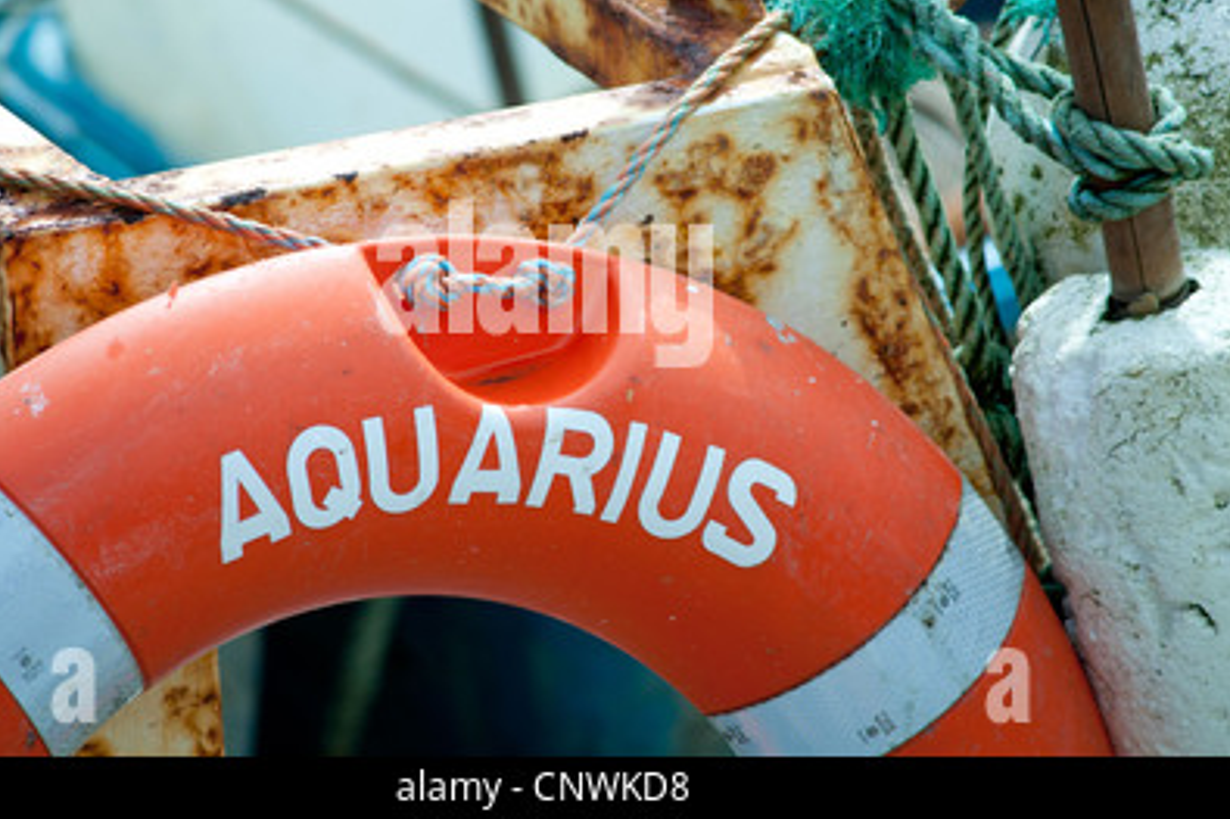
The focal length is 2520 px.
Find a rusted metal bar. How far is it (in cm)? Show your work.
Position in the image: (540, 179)
Edges: (17, 216), (895, 244)
Size in the image = sqrt((895 - 17)**2 + (244 - 216)**2) = 878 px
Actual size ~ 44.1 cm
Depth = focal length * actual size / size in the image = 2520 * 44.1 / 878 = 126.6 cm
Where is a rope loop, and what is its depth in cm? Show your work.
Position in the image: (462, 284)
Edges: (397, 281), (574, 284)
Size in the image = sqrt((574 - 397)**2 + (284 - 281)**2) = 177 px
Actual size ~ 8.2 cm
Depth = focal length * actual size / size in the image = 2520 * 8.2 / 177 = 116.7 cm
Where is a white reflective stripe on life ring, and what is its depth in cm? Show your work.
Position in the image: (901, 658)
Edges: (742, 755), (1019, 555)
Size in the image = sqrt((1019 - 742)**2 + (755 - 555)**2) = 342 px
Actual size ~ 16.2 cm
Depth = focal length * actual size / size in the image = 2520 * 16.2 / 342 = 119.4 cm
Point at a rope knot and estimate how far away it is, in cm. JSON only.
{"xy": [854, 23], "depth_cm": 130.2}
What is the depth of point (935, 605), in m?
1.202
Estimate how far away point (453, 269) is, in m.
1.171
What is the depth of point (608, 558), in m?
1.161
